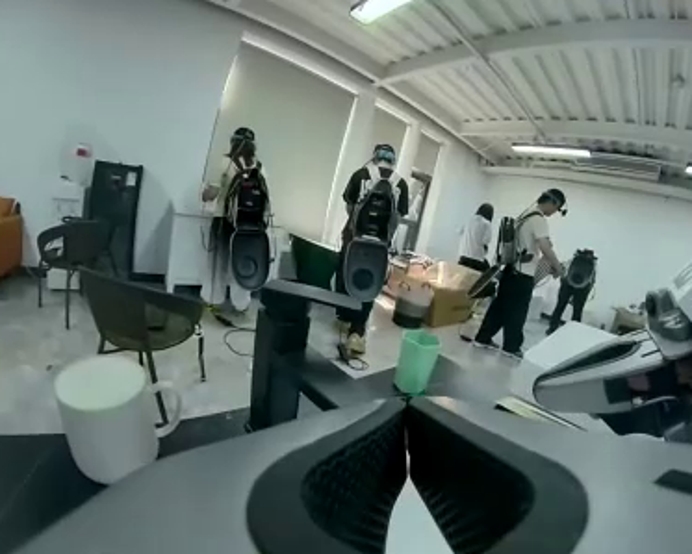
**Where along the depth axis is the surface at [364, 41], counting from the camera?**
8.0ft or so.

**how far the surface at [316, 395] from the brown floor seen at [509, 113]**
I don't see the brown floor anywhere in the frame.

**Report the depth value at the surface at [457, 52].**
Close to 6.8ft.

